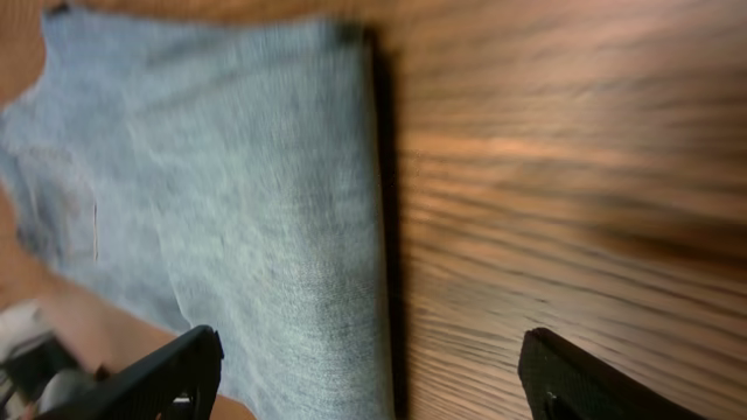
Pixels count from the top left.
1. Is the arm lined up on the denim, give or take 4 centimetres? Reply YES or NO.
NO
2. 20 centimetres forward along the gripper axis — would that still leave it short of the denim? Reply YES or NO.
NO
